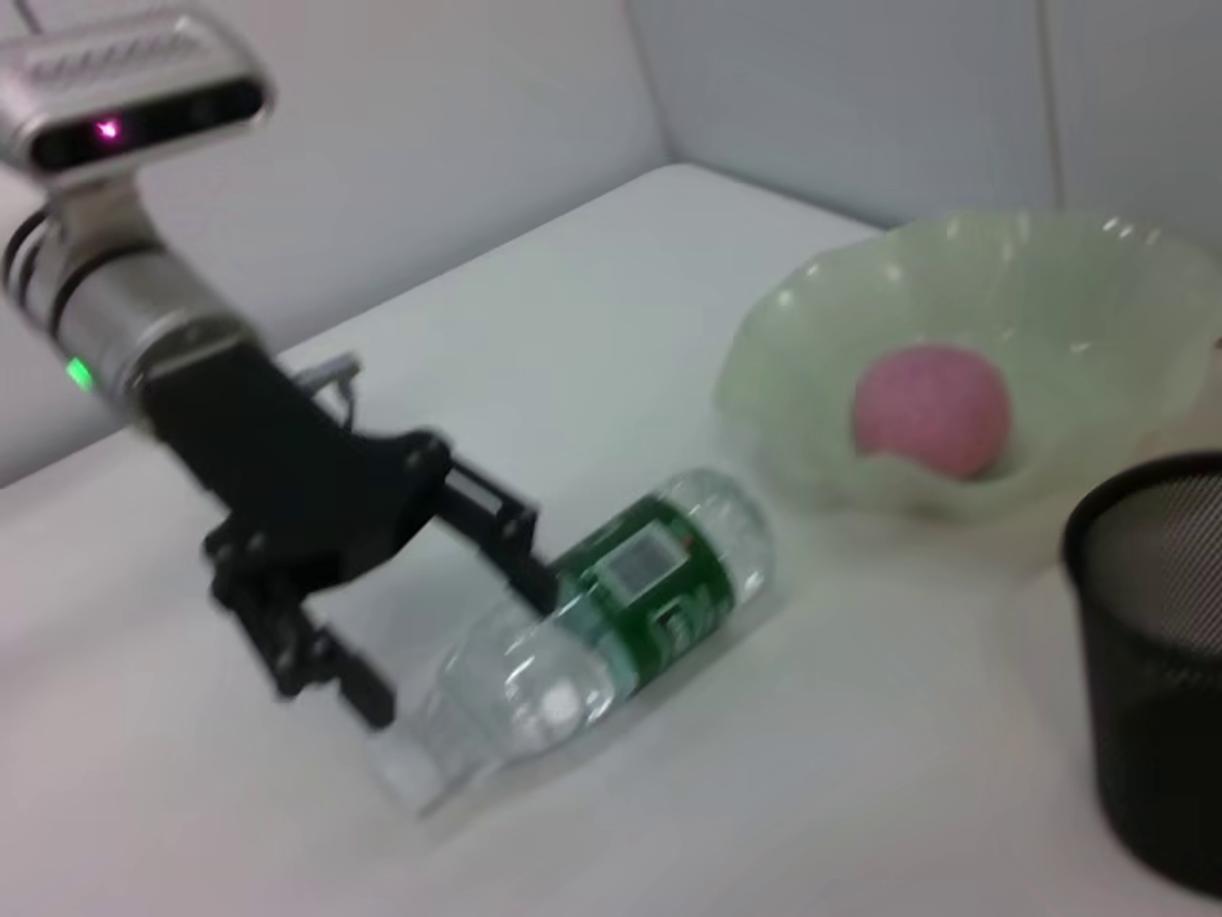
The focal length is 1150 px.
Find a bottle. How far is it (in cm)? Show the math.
Position in the image: (655, 581)
Edges: (392, 788), (753, 502)
Size in pixels = √((753 − 392)² + (788 − 502)²) = 461 px
Actual size ≈ 17.4 cm
Distance from the camera = focal length × actual size / size in pixels = 1150 × 17.4 / 461 = 43.4 cm
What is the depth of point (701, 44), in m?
0.802
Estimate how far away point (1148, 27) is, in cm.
48.0
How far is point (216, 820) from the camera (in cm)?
47.4
